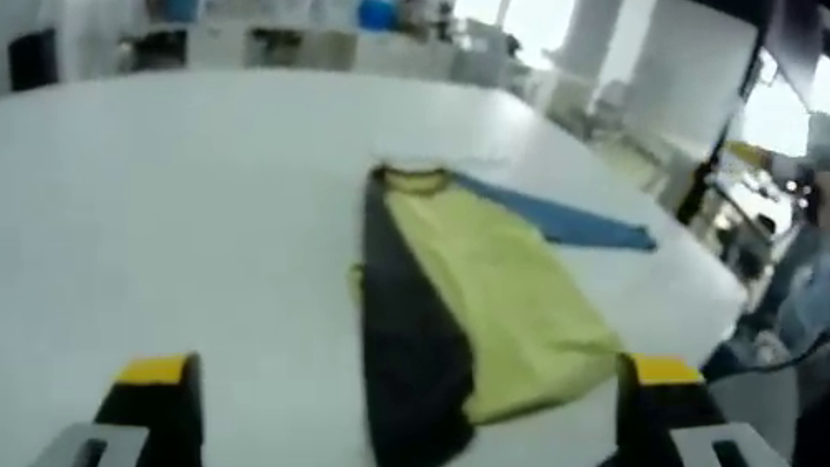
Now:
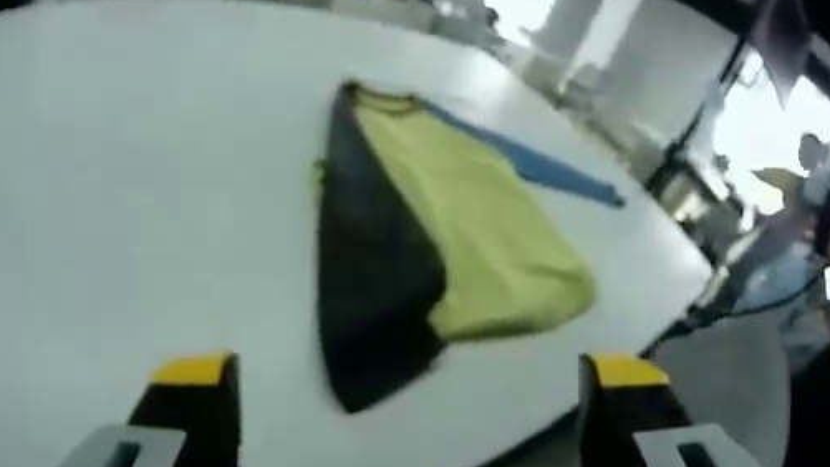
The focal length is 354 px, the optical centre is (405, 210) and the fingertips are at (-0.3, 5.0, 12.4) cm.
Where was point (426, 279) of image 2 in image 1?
[458, 371]
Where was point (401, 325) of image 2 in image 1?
[437, 416]
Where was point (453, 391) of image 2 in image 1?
out of view
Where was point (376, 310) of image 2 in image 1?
[415, 406]
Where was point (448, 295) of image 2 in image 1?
[478, 384]
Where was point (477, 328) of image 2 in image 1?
[506, 411]
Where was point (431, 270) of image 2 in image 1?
[462, 362]
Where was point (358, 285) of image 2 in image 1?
[398, 385]
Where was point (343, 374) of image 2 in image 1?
[388, 460]
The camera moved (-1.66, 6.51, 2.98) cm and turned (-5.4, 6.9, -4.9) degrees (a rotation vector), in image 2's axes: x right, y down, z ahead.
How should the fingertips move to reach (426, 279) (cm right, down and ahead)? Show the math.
Match in image 1: (458, 371)
Lens distortion: too large to triangulate
Depth ≈ 27.4 cm
Right of the camera = (x − centre x) × depth ÷ focal length = (426 − 405) × 27.4 ÷ 354 = 1.6 cm
Down from the camera = (y − centre y) × depth ÷ focal length = (279 − 210) × 27.4 ÷ 354 = 5.3 cm
From the fingertips = (right, down, depth) − fingertips = (1.6, 5.3, 27.4) − (-0.3, 5.0, 12.4) = (1.9, 0.3, 15.0) cm
Would the fingertips close on that exact spot? no
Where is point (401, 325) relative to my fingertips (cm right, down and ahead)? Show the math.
Match in image 1: (437, 416)
Lens distortion: too large to triangulate
Depth ≈ 23.8 cm
Right of the camera ≈ -0.3 cm
Down from the camera ≈ 8.0 cm
From the fingertips = (right, down, depth) − fingertips = (-0.3, 8.0, 23.8) − (-0.3, 5.0, 12.4) = (0.0, 3.0, 11.4) cm
Would the fingertips close on that exact spot? no
